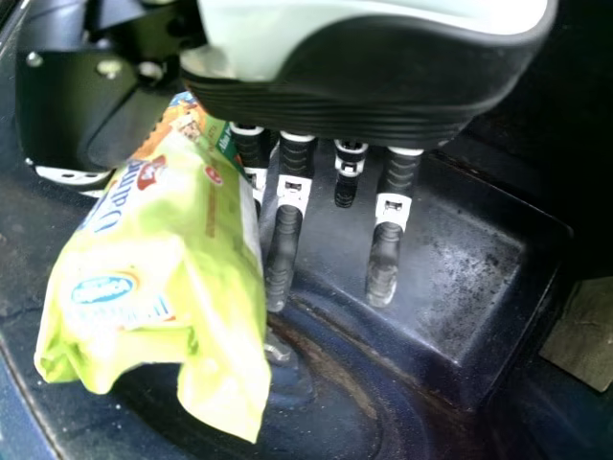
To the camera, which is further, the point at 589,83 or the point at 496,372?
the point at 496,372

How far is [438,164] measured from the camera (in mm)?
297

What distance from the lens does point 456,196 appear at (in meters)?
0.297

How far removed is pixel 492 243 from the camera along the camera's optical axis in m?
0.280

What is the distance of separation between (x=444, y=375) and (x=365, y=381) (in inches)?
3.18

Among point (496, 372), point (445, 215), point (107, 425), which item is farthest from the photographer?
point (445, 215)

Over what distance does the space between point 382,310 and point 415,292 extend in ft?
0.109

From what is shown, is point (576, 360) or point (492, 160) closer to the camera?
point (576, 360)

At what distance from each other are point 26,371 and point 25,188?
5.66 inches

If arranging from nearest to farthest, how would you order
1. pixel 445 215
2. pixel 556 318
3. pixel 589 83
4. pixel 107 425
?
1. pixel 107 425
2. pixel 589 83
3. pixel 556 318
4. pixel 445 215

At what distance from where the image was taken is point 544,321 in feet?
0.671

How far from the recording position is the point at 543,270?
0.807 feet

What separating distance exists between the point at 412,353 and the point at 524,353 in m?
0.097

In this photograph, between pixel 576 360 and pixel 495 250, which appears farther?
pixel 495 250

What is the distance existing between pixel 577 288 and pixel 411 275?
0.489 ft

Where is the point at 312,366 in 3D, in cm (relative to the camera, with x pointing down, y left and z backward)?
(10.1, 0.4, -20.9)

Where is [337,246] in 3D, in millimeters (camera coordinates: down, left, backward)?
(39, -18, -336)

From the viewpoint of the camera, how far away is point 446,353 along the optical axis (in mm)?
271

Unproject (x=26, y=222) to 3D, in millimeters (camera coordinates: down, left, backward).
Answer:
(8, 146, -136)

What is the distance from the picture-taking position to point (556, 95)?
0.492 feet

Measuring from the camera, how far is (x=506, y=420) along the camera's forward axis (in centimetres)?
16.3

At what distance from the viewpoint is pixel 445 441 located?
0.548 feet

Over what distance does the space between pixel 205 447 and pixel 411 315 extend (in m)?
0.238
